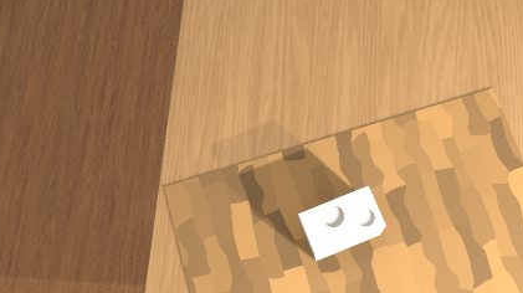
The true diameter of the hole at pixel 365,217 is 0.020 metres.
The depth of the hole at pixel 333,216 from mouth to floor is 0.006 metres.
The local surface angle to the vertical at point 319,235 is 90 degrees.
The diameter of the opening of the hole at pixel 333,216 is 0.024 metres.
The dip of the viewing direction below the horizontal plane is 72 degrees.
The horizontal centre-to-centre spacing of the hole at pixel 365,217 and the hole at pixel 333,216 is 0.034 metres.
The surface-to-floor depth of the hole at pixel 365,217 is 0.005 metres.
